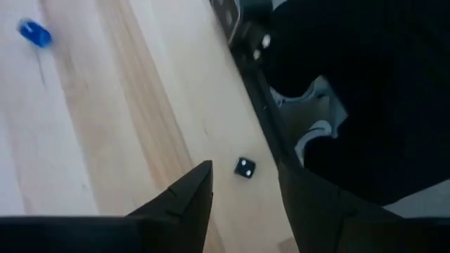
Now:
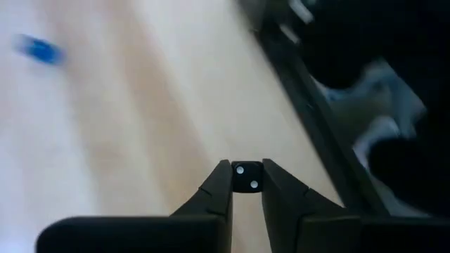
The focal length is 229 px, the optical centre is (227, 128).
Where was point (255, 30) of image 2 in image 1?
[229, 45]
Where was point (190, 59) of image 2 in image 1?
[174, 61]
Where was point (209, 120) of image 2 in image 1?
[187, 113]
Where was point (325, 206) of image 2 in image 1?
on the gripper
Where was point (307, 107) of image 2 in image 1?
[264, 110]
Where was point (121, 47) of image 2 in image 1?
[112, 43]
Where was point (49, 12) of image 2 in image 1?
out of view
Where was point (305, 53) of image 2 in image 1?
[266, 68]
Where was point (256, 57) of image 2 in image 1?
[229, 66]
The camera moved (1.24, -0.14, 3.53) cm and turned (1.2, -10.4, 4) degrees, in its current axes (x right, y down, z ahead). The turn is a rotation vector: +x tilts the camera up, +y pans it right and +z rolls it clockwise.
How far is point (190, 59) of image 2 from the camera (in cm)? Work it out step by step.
Same point in image 1: (174, 61)
Lens distortion: small
Without the rotation = (174, 61) rotated by (-1.2, 10.4, -4) degrees = (212, 70)
Disparity in x = 212 − 190 = 22 px
Pixels from centre = 212 − 227 = -15 px
Depth = (focal length × move right − pixels from centre × move ahead) / disparity = (229 × 1.24 − (-15) × 3.53) / 22 = (283.96 − (-52.95)) / 22 = 336.91 / 22 = 15.3 cm
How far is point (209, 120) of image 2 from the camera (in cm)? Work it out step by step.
Same point in image 1: (187, 113)
Lens distortion: small
Without the rotation = (187, 113) rotated by (-1.2, 10.4, -4) degrees = (228, 119)
Disparity in x = 228 − 209 = 19 px
Pixels from centre = 228 − 227 = 1 px
Depth = (focal length × move right − pixels from centre × move ahead) / disparity = (229 × 1.24 − 1 × 3.53) / 19 = (283.96 − 3.53) / 19 = 280.43 / 19 = 14.8 cm
